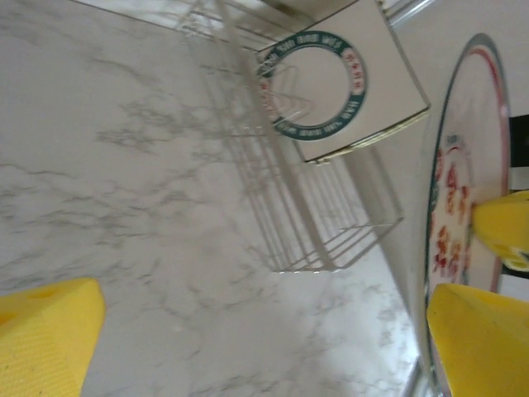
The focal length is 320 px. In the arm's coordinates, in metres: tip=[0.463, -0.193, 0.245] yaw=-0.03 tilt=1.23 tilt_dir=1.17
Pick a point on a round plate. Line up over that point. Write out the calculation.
Round plate: pixel (471, 159)
Going straight down, the gripper lands at: (39, 353)
Offset right in the image ~ 0.122 m
Offset up in the image ~ 0.096 m
Image right, in the arm's axes = (cos(yaw), sin(yaw)) = (cos(-0.03), sin(-0.03)) = (1.000, -0.030)
Image up, in the arm's axes = (-sin(yaw), cos(yaw)) = (0.030, 1.000)
Move = offset right * image right + offset up * image up = 0.122 * (1.000, -0.030) + 0.096 * (0.030, 1.000) = (0.125, 0.092) m
New position = tip + move = (0.463, -0.193) + (0.125, 0.092) = (0.588, -0.101) m
Length of the move = sqrt(0.125**2 + 0.092**2) = 0.155 m
Already lined up (within 0.02 m)? 0.155 >= 0.02, so no
